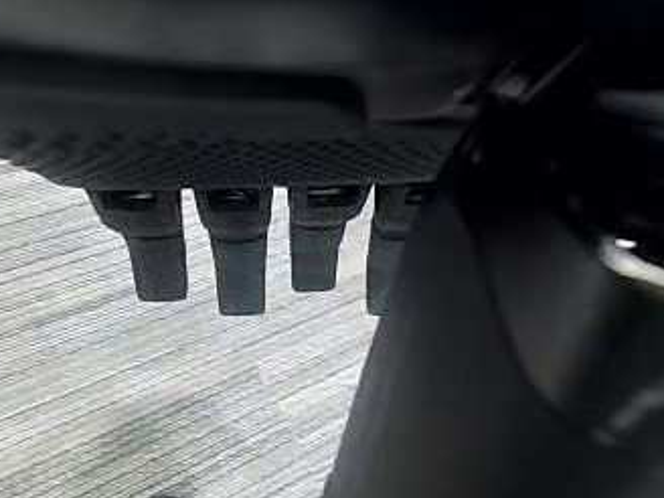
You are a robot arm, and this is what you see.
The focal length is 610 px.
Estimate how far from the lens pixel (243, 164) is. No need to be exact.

Approx. 3 inches.

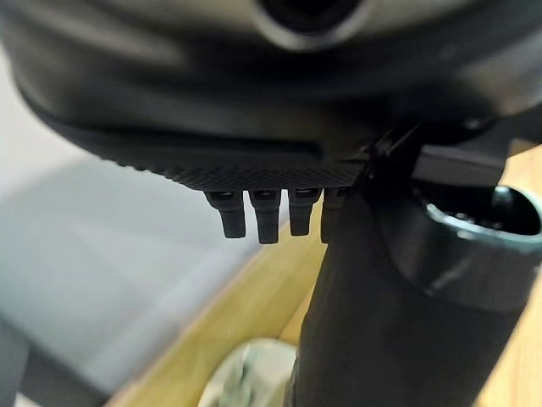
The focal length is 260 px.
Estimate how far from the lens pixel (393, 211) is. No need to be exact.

Approx. 2 inches.

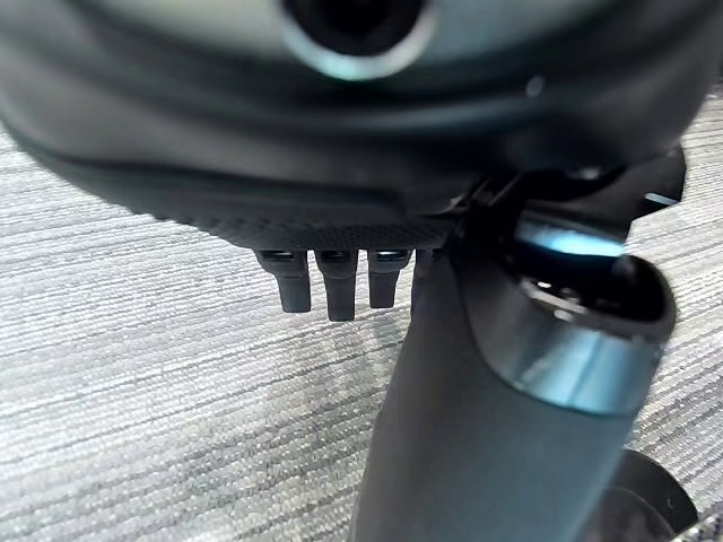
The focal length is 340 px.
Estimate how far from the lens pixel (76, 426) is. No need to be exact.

Approx. 7 inches.

